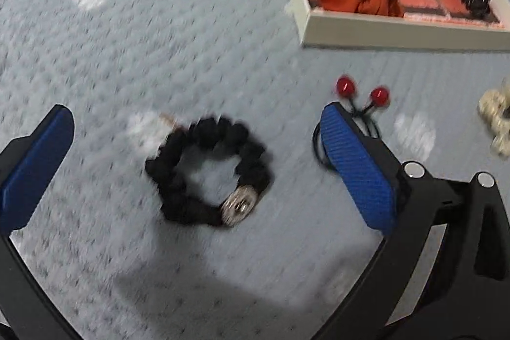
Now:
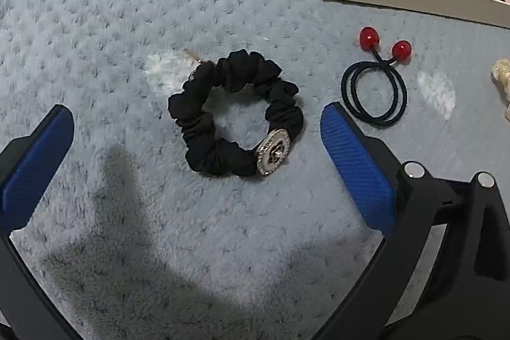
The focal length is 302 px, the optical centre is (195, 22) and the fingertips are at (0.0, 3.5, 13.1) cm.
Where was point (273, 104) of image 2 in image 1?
[241, 163]
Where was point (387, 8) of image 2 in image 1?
[369, 49]
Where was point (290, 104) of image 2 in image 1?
[257, 163]
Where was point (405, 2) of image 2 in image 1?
[387, 43]
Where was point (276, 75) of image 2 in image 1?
[245, 137]
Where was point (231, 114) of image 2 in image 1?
[204, 169]
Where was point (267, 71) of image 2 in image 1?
[235, 135]
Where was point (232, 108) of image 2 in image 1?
[205, 164]
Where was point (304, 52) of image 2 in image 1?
[277, 107]
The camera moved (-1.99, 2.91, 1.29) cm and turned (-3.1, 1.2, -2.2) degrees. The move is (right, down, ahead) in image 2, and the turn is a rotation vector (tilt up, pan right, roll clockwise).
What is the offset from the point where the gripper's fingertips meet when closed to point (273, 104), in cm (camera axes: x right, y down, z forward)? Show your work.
Match in image 1: (241, 163)
Lens distortion: large, but it has little effect on this depth
Without the rotation = (241, 163) rotated by (3.1, -1.2, 2.2) degrees = (229, 145)
Parallax in x = 229 - 273 = -44 px
Pixels from centre = 229 - 195 = 34 px
Depth = (focal length * move right - pixels from centre * move ahead) / parallax = (302 * (-1.99) - 34 * 1.29) / (-44) = (-600.98 - 43.86) / (-44) = -644.84 / (-44) = 14.7 cm
Right of the camera ~ 4.0 cm
Down from the camera ~ 4.2 cm
From the fingertips = (right, down, depth) - fingertips = (4.0, 4.2, 14.7) - (0.0, 3.5, 13.1) = (4.0, 0.7, 1.6) cm
Between the fingers? maybe
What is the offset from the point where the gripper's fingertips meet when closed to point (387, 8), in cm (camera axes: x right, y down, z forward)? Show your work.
Match in image 1: (369, 49)
Lens distortion: too large to triangulate
Depth by eye ~ 22.4 cm
Right of the camera ~ 16.8 cm
Down from the camera ~ -1.3 cm
From the fingertips = (right, down, depth) - fingertips = (16.8, -1.3, 22.4) - (0.0, 3.5, 13.1) = (16.8, -4.8, 9.3) cm
Between the fingers? no
